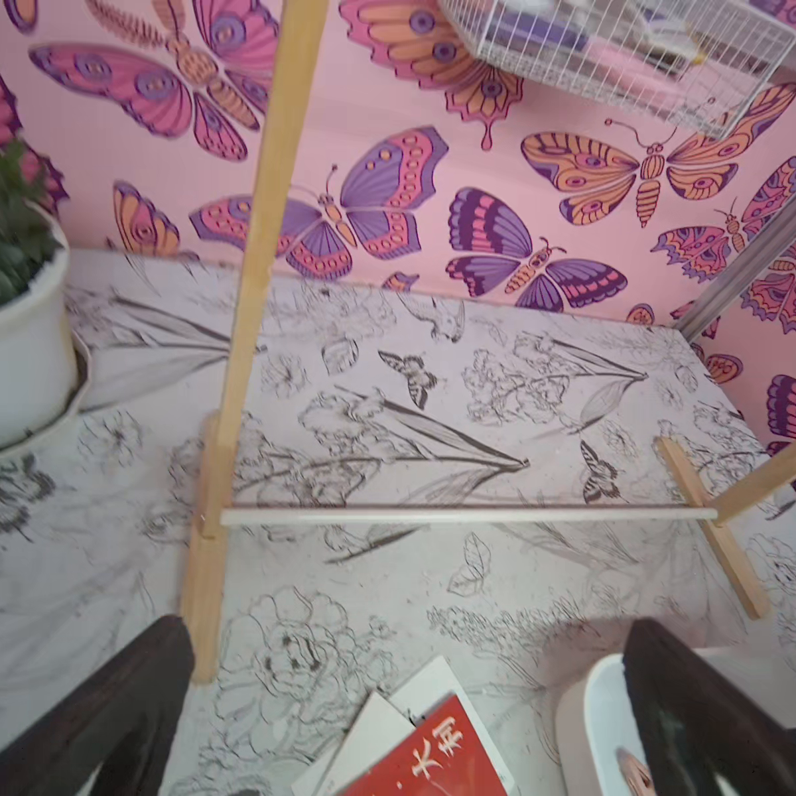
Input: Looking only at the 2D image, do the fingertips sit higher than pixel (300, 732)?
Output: Yes.
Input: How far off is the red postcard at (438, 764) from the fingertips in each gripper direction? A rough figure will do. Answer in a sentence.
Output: It needs 1 inch to the right, 12 inches down and 5 inches forward.
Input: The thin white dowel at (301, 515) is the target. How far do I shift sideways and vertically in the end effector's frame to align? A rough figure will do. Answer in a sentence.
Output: The alignment correction needed for the thin white dowel at (301, 515) in the gripper frame is 4 inches to the left and 7 inches down.
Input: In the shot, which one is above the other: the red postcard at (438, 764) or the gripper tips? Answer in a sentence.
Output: The gripper tips appear above the red postcard at (438, 764) in the shot.
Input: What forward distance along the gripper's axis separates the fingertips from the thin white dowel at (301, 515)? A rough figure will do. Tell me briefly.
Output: Still 10 inches.
